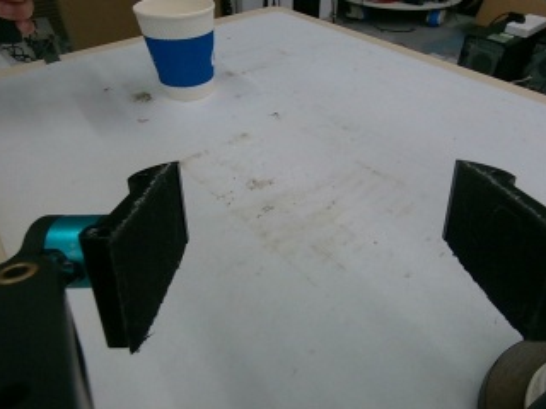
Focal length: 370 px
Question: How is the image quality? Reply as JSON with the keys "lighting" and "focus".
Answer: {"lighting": "even indoor light", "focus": "slightly soft"}

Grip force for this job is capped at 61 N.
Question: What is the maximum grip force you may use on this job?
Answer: 61 N

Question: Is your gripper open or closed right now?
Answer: It is open.

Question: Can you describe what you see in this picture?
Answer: Two black gripper fingers are spread apart over a smudged white tabletop, with a white and blue paper cup standing near the far left and some dark equipment in the background.

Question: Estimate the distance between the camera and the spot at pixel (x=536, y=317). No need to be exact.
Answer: About 3 inches

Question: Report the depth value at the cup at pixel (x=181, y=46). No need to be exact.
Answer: About 15 inches

